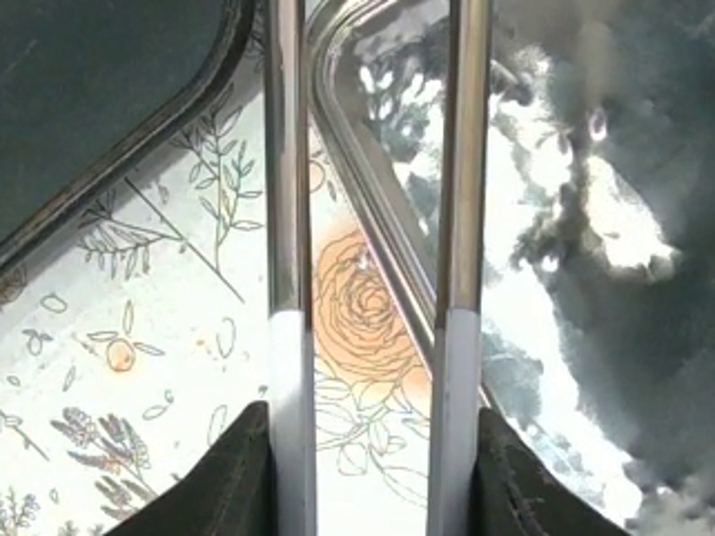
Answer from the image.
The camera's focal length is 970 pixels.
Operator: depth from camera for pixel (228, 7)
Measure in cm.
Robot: 24.8
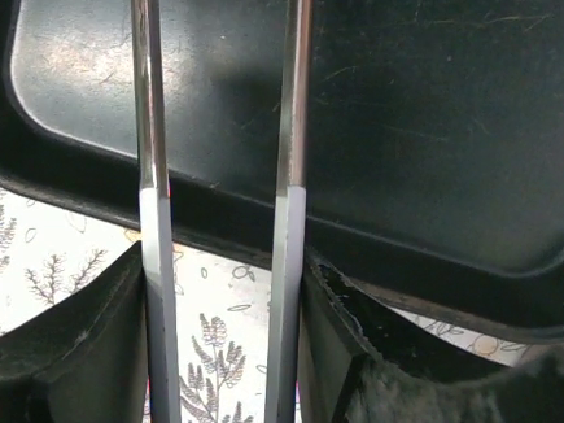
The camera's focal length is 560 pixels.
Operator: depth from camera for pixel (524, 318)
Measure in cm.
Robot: 19.9
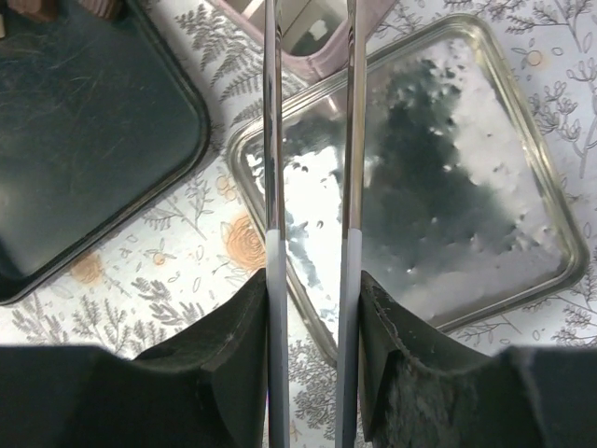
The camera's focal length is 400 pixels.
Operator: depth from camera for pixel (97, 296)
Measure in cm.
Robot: 32.3
